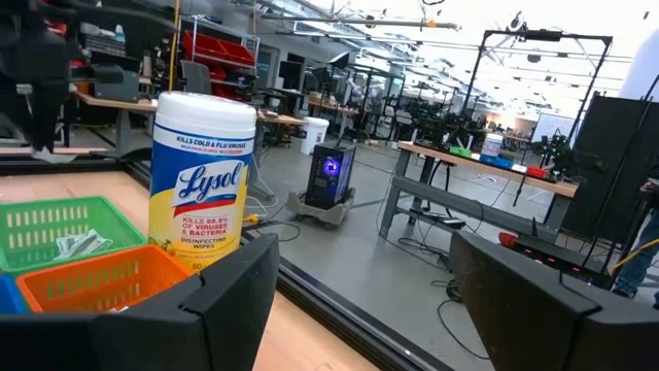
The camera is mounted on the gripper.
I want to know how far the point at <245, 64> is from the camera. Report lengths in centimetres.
382 centimetres.

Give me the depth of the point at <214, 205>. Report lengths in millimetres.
327 millimetres.

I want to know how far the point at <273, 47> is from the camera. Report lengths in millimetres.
4899 millimetres.

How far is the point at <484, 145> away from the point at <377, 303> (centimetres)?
121 centimetres.

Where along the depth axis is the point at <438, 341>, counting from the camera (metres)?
1.57 metres.

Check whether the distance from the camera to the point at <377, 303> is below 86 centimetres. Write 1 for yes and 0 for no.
0

